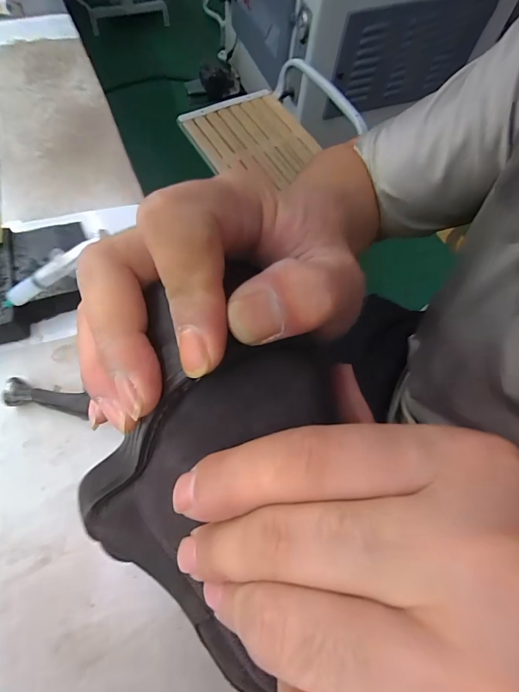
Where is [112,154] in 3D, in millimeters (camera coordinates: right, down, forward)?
(-206, -266, 525)

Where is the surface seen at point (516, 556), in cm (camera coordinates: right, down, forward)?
(5.0, 4.1, 7.3)

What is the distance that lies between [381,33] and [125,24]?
153.2cm

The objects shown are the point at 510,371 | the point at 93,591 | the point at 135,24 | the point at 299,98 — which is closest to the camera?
the point at 510,371

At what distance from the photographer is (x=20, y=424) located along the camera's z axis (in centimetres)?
35.0

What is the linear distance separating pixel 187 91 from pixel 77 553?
6.248 feet

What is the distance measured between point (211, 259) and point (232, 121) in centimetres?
103.7

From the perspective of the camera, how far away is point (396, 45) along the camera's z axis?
49.19 inches

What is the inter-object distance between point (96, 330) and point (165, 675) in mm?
307

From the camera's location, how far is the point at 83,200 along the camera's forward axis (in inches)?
18.69

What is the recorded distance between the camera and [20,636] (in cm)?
27.5

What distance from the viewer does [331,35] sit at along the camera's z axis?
111.7cm

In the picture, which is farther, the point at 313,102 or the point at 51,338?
the point at 313,102

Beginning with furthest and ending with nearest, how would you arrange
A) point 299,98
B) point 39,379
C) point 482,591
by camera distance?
1. point 299,98
2. point 39,379
3. point 482,591

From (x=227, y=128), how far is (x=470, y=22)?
0.978 m

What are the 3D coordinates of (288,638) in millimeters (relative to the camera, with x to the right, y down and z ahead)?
(6, 63, 79)

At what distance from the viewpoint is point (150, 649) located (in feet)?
0.937

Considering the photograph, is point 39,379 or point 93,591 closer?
point 93,591

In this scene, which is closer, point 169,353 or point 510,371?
point 169,353

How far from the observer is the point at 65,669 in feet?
0.890

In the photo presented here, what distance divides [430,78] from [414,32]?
0.216m

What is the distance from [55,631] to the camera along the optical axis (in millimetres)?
280

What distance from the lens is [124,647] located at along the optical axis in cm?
28.4
